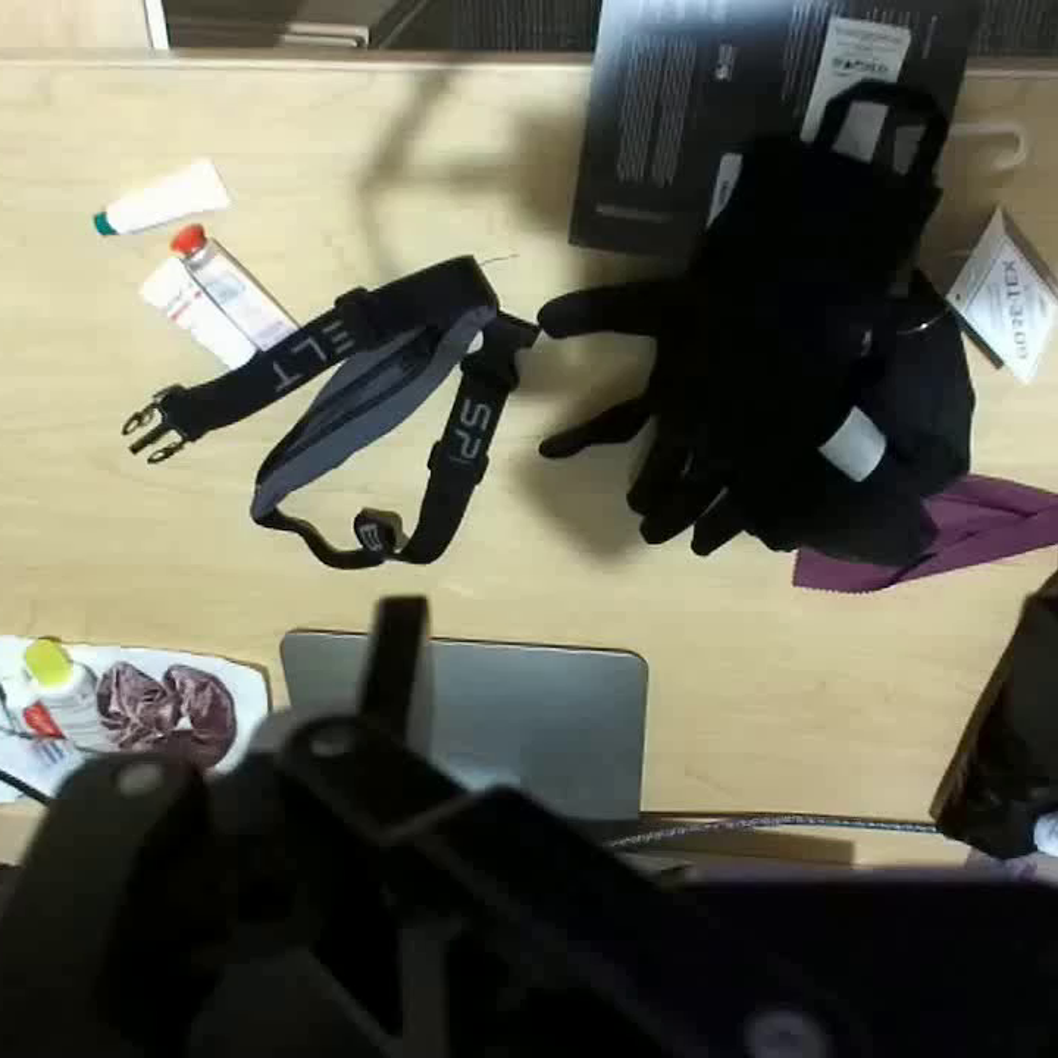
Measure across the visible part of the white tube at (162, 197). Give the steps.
True size ≈ 6.5 cm
Edges: (96, 215), (221, 182)
Size in the image = √((221 − 96)² + (215 − 182)²) = 129 px
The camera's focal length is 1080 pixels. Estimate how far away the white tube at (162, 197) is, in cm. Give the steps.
Distance from the camera = focal length × true size / size in the image = 1080 × 6.5 / 129 = 54.4 cm
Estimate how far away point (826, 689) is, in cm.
69.5
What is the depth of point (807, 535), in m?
0.550
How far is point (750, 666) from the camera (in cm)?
69.0
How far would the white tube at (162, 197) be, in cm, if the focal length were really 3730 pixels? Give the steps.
Distance from the camera = focal length × true size / size in the image = 3730 × 6.5 / 129 = 187.9 cm
